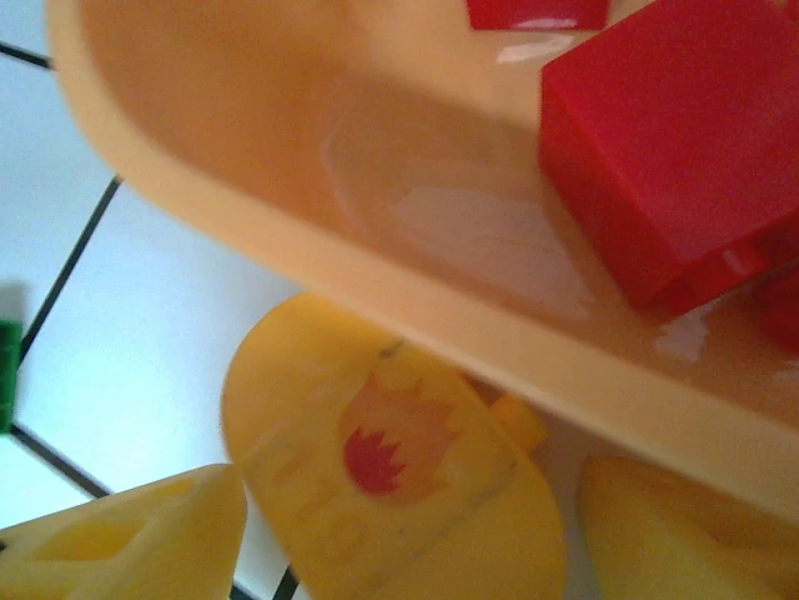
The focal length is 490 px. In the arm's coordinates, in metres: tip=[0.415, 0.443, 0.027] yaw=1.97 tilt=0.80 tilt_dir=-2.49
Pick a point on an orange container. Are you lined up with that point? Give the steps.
Orange container: pixel (376, 276)
Where the gripper would land if lowered straight down: (410, 487)
Offset right in the image ≈ 0.012 m, after correcting for the viewing angle (in raw pixels, the point is left of the landing spot)
Offset up in the image ≈ 0.021 m
Image right, in the arm's axes = (cos(yaw), sin(yaw)) = (cos(1.97), sin(1.97)) = (-0.389, 0.921)
Image up, in the arm's axes = (-sin(yaw), cos(yaw)) = (-0.921, -0.389)
Move = offset right × image right + offset up × image up = 0.012 × (-0.389, 0.921) + 0.021 × (-0.921, -0.389) = (-0.024, 0.003) m
Target = tip + move = (0.415, 0.443) + (-0.024, 0.003) = (0.391, 0.446) m
Length of the move = √((-0.024)² + 0.003²) = 0.024 m
Lined up (within 0.02 m)? 0.024 ≥ 0.02, so no
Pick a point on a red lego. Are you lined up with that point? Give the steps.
Red lego: pixel (674, 139)
Where the gripper would land if lowered straight down: (410, 487)
Offset right in the image ≈ 0.047 m
Offset up in the image ≈ 0.049 m
Image right, in the arm's axes = (cos(yaw), sin(yaw)) = (cos(1.97), sin(1.97)) = (-0.389, 0.921)
Image up, in the arm's axes = (-sin(yaw), cos(yaw)) = (-0.921, -0.389)
Move = offset right × image right + offset up × image up = 0.047 × (-0.389, 0.921) + 0.049 × (-0.921, -0.389) = (-0.063, 0.024) m
Target = tip + move = (0.415, 0.443) + (-0.063, 0.024) = (0.352, 0.467) m
Length of the move = √((-0.063)² + 0.024²) = 0.067 m
Lined up (within 0.02 m)? 0.067 ≥ 0.02, so no
